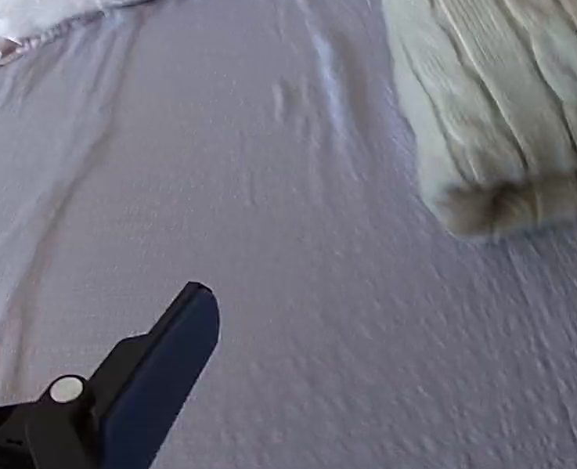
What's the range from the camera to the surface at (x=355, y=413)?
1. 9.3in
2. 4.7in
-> 2
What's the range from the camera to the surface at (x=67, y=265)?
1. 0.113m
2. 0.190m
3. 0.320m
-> 2
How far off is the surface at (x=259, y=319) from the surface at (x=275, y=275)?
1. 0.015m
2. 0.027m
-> 1
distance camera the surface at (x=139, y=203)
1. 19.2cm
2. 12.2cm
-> 1
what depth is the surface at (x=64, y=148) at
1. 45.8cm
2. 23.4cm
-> 2
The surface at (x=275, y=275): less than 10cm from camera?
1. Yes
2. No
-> 2
